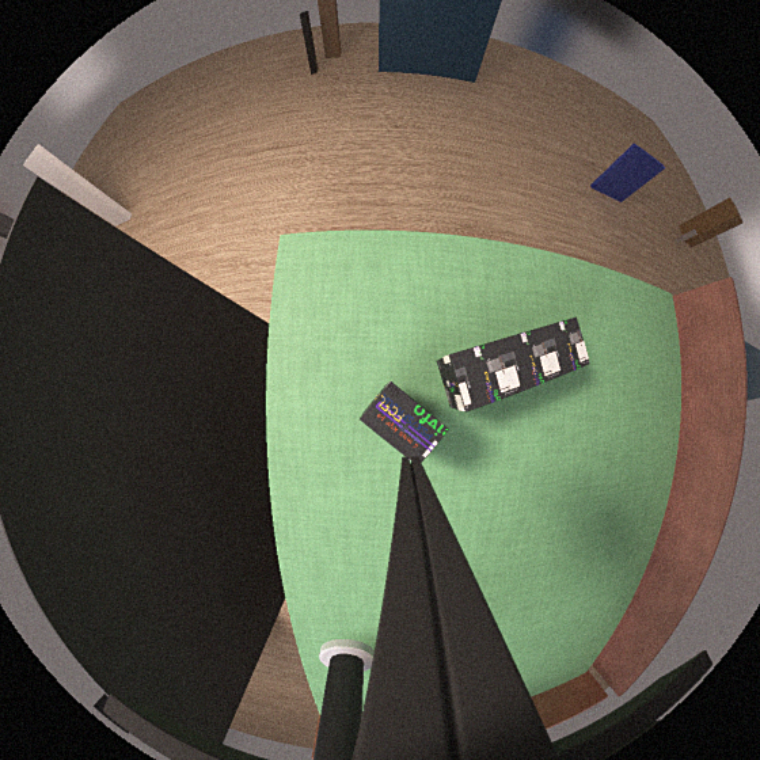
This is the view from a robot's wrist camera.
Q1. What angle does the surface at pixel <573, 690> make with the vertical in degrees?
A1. 0°

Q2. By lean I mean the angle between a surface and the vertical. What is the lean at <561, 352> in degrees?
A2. 90°

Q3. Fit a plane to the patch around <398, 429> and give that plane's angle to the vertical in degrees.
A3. 90°

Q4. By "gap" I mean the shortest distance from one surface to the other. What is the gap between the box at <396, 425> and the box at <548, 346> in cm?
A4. 2.6 centimetres

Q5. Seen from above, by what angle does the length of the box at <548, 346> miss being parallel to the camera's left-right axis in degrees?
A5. 17°

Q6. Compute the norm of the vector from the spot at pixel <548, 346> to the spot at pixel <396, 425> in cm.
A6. 17.8 centimetres

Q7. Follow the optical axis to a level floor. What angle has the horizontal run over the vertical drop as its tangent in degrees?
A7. 2°

